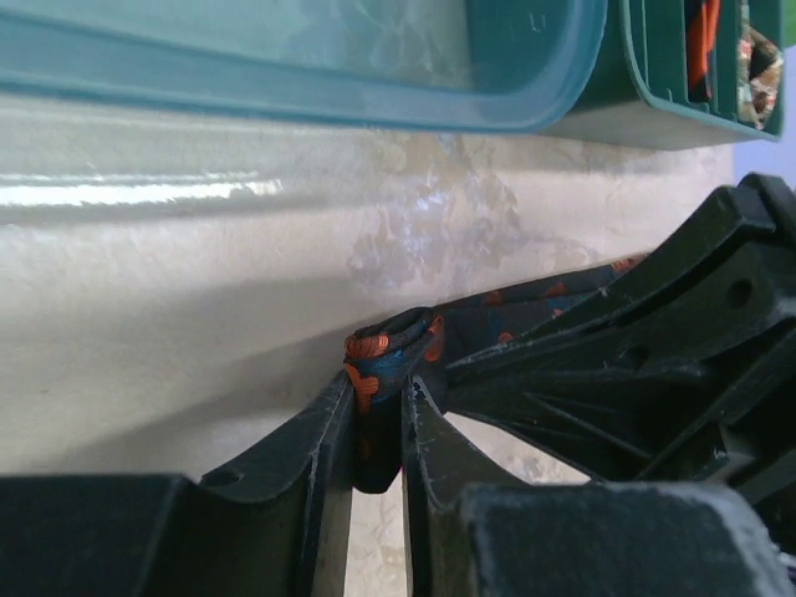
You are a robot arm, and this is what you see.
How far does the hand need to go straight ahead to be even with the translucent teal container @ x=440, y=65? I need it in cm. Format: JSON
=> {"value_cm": 16.4}
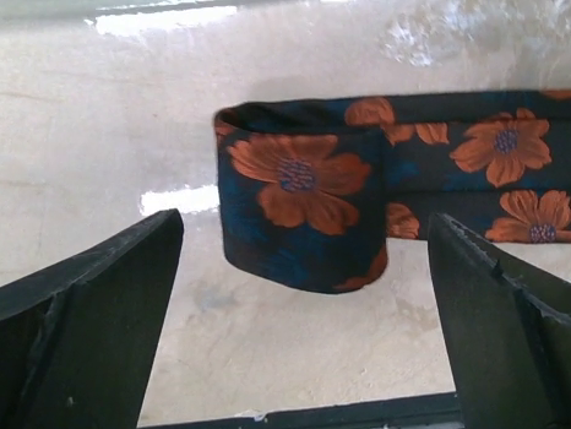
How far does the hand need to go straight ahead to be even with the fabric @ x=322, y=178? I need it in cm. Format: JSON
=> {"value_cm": 2.4}
